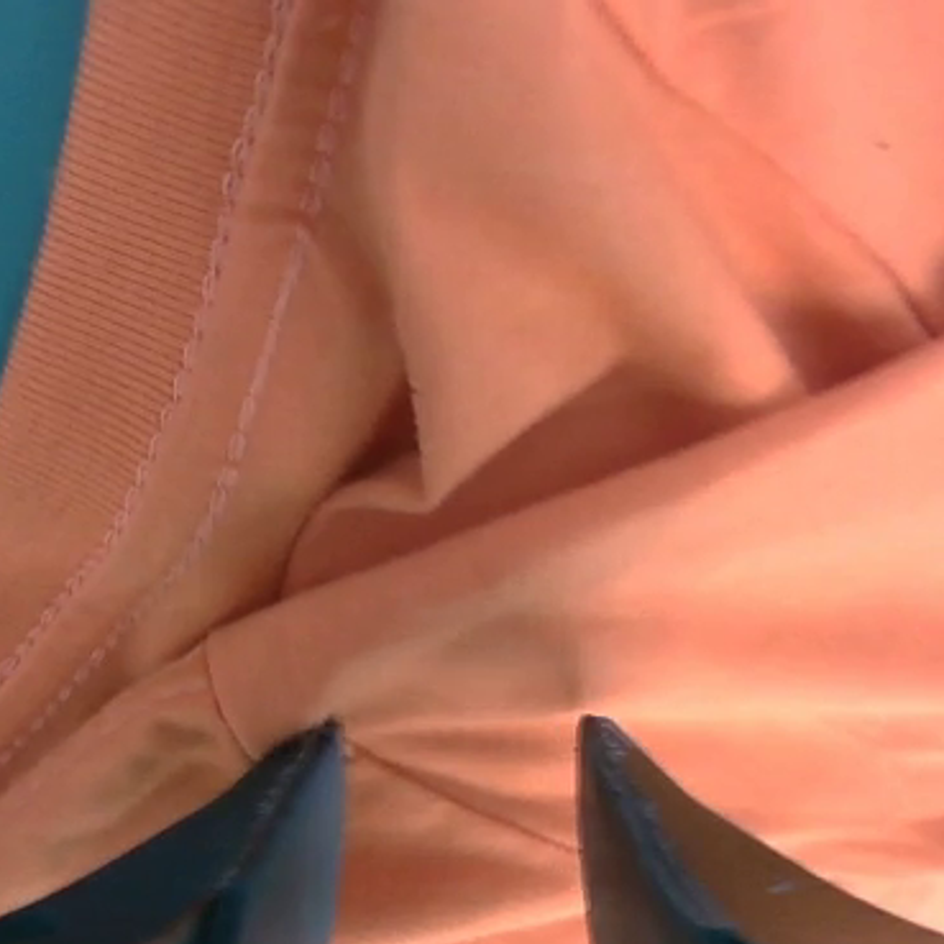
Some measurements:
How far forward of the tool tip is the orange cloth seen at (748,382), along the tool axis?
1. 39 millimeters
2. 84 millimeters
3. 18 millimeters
3
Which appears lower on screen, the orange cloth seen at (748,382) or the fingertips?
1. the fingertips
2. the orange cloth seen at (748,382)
1
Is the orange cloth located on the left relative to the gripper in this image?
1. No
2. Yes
1
